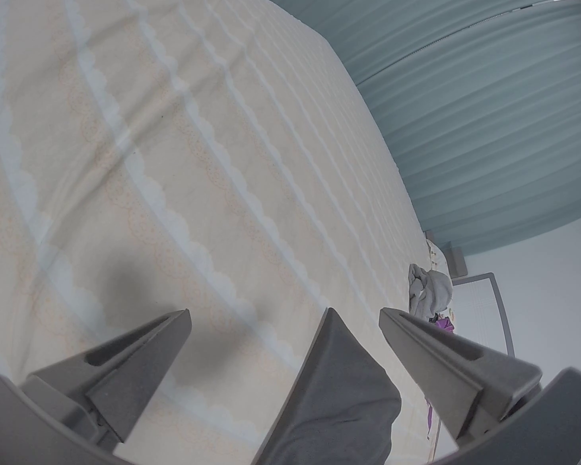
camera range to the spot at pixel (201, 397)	11.2cm
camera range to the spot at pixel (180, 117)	14.9cm
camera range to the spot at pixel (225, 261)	15.6cm
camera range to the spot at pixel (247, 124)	21.1cm
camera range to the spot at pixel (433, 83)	98.8cm
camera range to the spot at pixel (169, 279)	12.1cm
